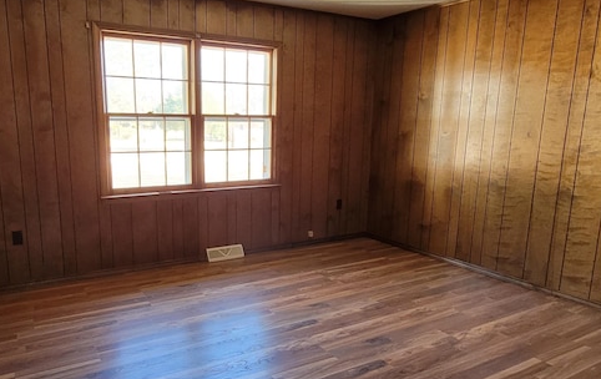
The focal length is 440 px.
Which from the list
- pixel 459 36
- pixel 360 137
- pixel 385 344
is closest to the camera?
pixel 385 344

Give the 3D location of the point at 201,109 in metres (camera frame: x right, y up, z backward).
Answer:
(-0.95, 0.77, -4.21)

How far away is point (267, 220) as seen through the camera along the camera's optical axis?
478 centimetres

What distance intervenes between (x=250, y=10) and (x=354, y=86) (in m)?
1.47

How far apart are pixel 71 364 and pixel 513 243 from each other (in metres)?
3.57

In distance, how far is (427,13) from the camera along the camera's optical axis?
15.0ft

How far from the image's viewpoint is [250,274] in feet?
13.2

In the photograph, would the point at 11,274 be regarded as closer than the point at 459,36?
Yes

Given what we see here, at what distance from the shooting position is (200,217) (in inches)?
172

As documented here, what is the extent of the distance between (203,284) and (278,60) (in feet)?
7.82

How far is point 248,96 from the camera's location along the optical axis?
453cm

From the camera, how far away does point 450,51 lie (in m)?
4.37

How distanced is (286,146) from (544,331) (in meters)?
2.91

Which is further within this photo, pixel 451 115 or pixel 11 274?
pixel 451 115

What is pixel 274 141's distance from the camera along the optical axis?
469cm

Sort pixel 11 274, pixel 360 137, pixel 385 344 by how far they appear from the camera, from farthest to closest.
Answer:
1. pixel 360 137
2. pixel 11 274
3. pixel 385 344

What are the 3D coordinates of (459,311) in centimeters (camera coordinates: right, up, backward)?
(120, -92, -332)

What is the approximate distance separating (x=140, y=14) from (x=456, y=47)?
9.63 ft

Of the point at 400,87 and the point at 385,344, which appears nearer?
the point at 385,344

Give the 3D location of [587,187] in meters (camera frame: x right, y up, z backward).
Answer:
(2.20, 0.01, -3.42)

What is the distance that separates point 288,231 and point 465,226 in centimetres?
186

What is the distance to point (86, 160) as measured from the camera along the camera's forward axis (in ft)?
12.3

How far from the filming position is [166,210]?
417 centimetres
